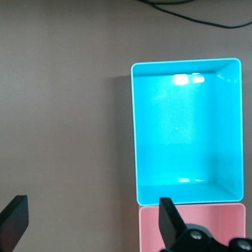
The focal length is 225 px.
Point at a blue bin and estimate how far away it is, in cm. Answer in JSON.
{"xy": [186, 130], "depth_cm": 59.2}
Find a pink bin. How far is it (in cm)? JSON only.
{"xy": [218, 219], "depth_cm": 59.9}
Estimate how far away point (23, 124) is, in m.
0.598
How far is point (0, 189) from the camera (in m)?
0.607
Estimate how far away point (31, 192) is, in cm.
60.7
